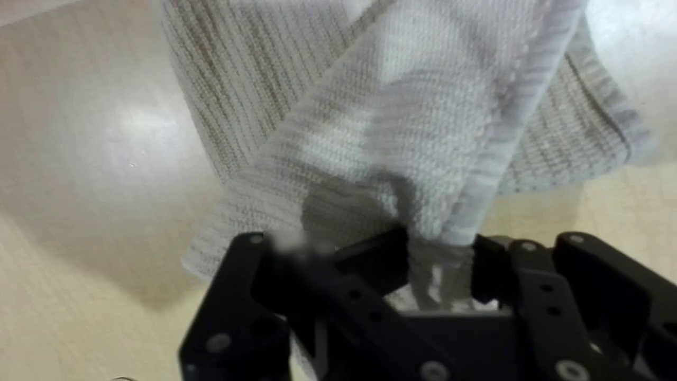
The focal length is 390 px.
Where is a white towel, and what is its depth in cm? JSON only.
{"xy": [423, 126], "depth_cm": 14.4}
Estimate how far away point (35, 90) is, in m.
0.24
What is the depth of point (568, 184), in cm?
22.1
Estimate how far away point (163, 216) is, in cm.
26.5
